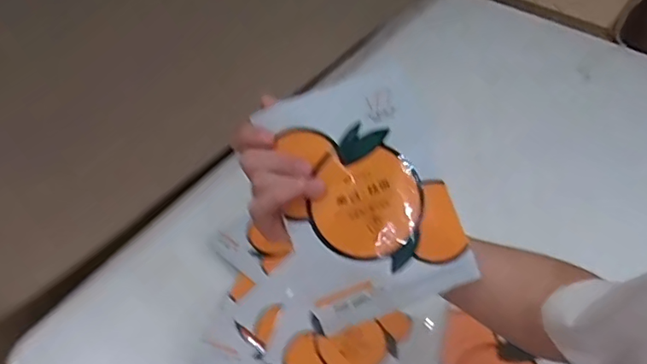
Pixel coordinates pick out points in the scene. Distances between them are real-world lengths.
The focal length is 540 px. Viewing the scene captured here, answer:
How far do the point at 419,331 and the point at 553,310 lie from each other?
285mm

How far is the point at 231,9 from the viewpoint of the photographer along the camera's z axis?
1.191 m

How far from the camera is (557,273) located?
0.448 m

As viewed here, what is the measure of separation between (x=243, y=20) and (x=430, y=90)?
588 millimetres

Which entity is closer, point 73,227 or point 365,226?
point 365,226

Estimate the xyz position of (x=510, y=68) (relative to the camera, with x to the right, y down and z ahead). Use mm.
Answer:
(463, -281, 1338)

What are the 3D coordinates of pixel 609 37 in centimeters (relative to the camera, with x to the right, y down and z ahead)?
(61.6, -31.2, 116.1)

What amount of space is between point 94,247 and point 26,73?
0.203 metres

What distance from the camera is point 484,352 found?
2.031ft

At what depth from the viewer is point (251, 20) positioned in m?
1.193

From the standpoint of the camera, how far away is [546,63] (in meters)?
1.256

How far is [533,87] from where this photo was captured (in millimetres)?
1337

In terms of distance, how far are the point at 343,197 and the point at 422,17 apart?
1097mm

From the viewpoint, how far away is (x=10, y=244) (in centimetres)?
56.2

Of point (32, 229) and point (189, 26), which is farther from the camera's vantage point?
point (189, 26)

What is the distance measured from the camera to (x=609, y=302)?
0.356 meters

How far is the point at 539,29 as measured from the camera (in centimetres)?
121.1

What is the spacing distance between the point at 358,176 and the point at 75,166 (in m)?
0.362

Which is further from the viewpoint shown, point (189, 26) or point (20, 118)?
point (189, 26)

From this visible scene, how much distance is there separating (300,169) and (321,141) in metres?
0.027

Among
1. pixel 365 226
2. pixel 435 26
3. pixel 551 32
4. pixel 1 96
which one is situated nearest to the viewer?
pixel 365 226

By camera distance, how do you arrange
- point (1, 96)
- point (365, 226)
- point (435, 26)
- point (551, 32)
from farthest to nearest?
point (435, 26) → point (551, 32) → point (1, 96) → point (365, 226)

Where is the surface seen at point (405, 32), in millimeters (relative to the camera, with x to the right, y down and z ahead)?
(220, -403, 1456)
